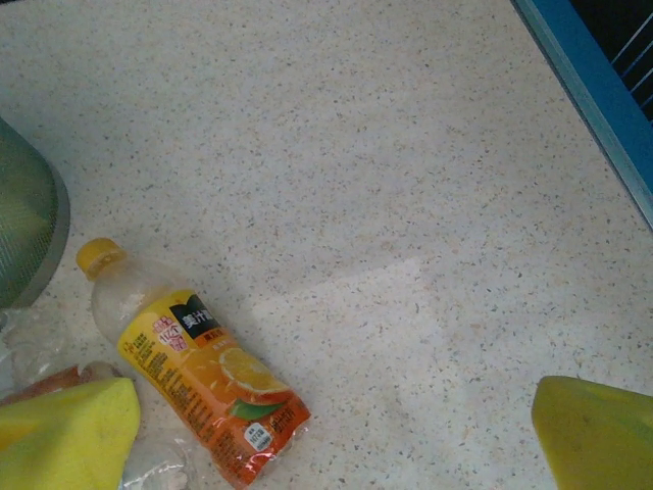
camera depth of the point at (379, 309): 30.9 centimetres
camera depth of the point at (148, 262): 29.1 centimetres
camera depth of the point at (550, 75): 37.9 centimetres
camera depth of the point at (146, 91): 39.4 centimetres
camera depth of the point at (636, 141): 36.3 centimetres
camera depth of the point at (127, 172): 36.2 centimetres
